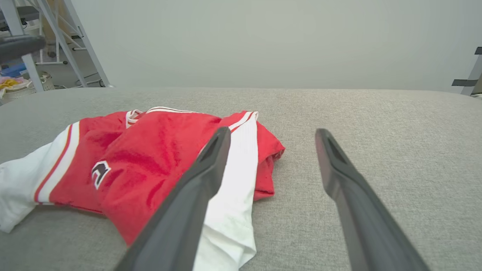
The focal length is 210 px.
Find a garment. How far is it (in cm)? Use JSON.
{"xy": [108, 170], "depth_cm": 18.0}
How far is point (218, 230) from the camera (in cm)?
15.7
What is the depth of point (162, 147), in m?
0.209
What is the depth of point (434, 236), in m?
0.173
